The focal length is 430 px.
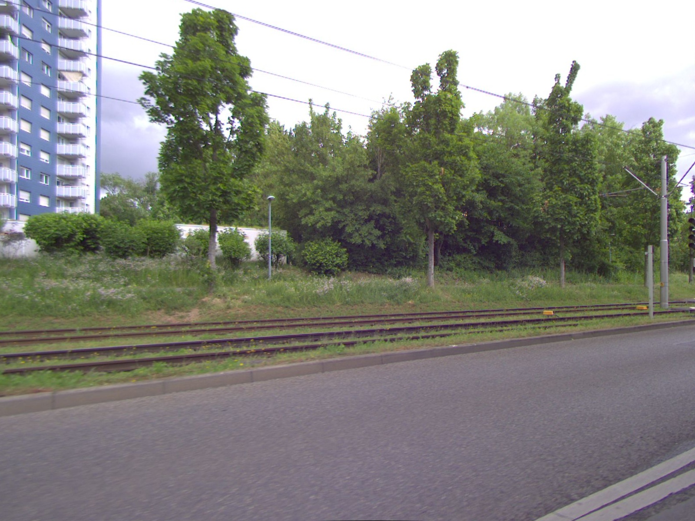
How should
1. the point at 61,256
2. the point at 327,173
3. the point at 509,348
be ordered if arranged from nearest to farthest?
1. the point at 509,348
2. the point at 61,256
3. the point at 327,173

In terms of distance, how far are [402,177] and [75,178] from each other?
60.1 m

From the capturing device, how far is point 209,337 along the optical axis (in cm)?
924

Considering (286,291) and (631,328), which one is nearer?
(631,328)

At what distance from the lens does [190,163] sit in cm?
1396

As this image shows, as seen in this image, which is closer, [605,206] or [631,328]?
[631,328]

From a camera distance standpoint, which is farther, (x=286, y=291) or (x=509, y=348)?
(x=286, y=291)

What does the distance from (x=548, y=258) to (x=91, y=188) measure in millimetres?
64587

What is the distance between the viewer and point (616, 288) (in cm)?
2712

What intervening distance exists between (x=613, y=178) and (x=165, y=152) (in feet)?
116

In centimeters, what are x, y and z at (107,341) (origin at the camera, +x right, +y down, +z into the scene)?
(-487, 160, 904)

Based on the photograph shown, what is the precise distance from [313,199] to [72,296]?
1220cm

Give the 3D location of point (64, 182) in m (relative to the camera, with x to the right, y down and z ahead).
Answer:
(-38.58, -10.20, 61.04)

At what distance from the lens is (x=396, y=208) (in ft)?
67.0

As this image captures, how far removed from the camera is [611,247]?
3637 cm

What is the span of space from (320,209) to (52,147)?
55053 mm

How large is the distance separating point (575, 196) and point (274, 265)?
17.3 m

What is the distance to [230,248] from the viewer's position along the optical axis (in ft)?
65.6

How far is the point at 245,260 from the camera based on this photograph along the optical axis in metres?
22.0

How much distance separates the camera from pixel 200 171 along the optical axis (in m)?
14.7

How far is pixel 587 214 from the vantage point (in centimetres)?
2330

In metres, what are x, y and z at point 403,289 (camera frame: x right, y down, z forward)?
(2.46, 1.22, 18.38)

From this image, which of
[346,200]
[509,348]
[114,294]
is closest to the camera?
[509,348]
